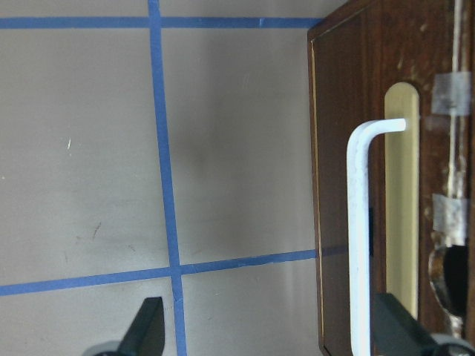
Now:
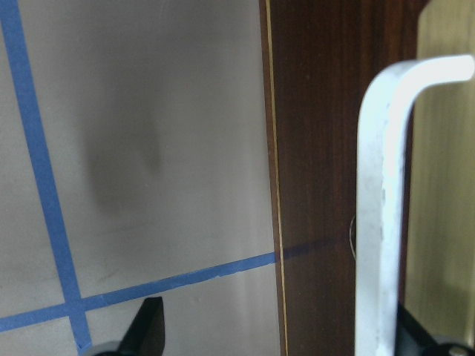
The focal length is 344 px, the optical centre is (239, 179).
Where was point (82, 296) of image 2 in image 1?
[180, 263]
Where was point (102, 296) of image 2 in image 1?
[192, 265]
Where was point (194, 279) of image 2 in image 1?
[255, 262]
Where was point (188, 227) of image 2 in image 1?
[253, 223]
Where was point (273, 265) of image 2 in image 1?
[314, 259]
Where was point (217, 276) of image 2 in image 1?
[271, 262]
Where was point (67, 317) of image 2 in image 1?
[169, 277]
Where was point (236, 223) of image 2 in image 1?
[287, 224]
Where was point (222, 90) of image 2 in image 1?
[281, 130]
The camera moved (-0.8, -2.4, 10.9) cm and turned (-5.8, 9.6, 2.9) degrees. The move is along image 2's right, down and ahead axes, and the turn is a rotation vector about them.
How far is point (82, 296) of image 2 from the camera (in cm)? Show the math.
Same point in image 1: (180, 263)
Lens distortion: small
Without the rotation = (180, 263) rotated by (5.8, -9.6, -2.9) degrees = (124, 234)
Parallax in y = 234 - 296 = -62 px
Pixels from centre = 234 - 179 = 55 px
Depth = (focal length * move down - pixels from centre * move ahead) / parallax = (344 * (-2.4) - 55 * 10.9) / (-62) = (-825.6 - 599.5) / (-62) = -1425.1 / (-62) = 23.0 cm
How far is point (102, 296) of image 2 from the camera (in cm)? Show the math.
Same point in image 1: (192, 265)
Lens distortion: small
Without the rotation = (192, 265) rotated by (5.8, -9.6, -2.9) degrees = (137, 235)
Parallax in y = 235 - 296 = -61 px
Pixels from centre = 235 - 179 = 56 px
Depth = (focal length * move down - pixels from centre * move ahead) / parallax = (344 * (-2.4) - 56 * 10.9) / (-61) = (-825.6 - 610.4) / (-61) = -1436 / (-61) = 23.5 cm
